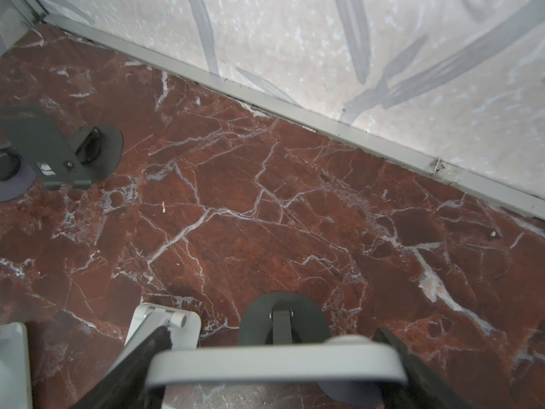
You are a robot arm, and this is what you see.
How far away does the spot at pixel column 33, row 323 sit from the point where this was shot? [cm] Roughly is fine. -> approximately 22 cm
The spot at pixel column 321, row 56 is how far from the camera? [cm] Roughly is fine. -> approximately 25 cm
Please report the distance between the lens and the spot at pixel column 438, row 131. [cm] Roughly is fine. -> approximately 25 cm
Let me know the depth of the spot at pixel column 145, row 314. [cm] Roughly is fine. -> approximately 20 cm
